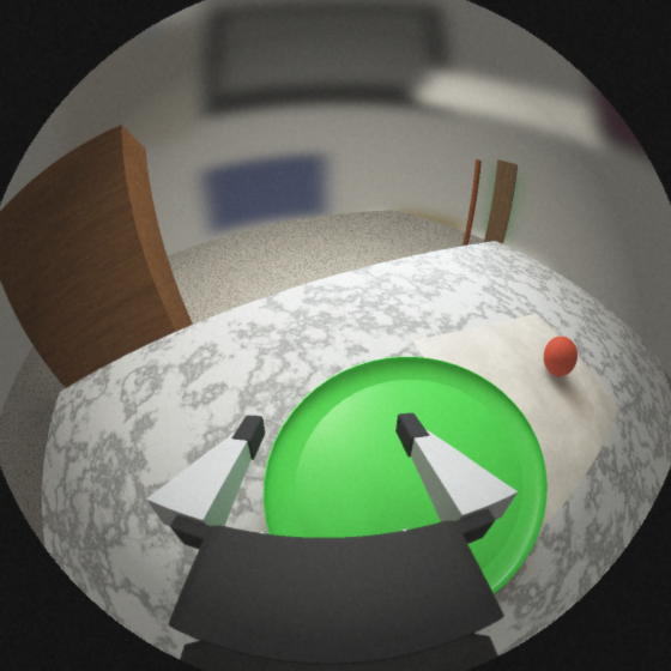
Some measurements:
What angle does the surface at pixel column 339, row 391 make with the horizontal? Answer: About 22°.
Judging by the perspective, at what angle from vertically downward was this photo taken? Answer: About 50°.
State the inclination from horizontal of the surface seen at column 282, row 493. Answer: About 22°.
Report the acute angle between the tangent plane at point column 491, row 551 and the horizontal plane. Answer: About 1°.
